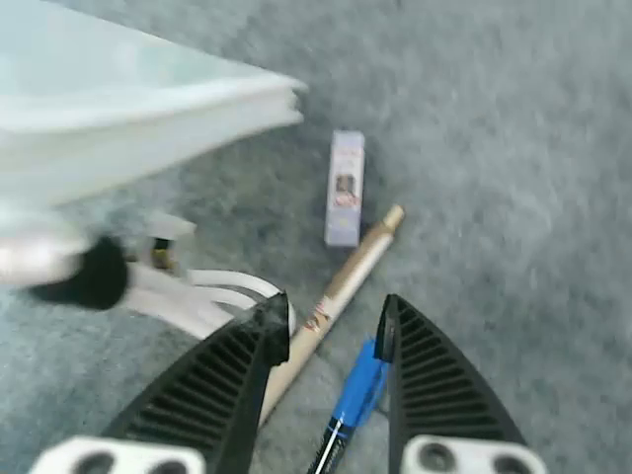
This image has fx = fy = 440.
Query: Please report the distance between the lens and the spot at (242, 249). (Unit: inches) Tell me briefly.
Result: That's 10.3 inches.
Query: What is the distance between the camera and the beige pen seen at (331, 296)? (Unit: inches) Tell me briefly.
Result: 9.2 inches or so.
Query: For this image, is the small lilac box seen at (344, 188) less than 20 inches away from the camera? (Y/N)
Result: Y
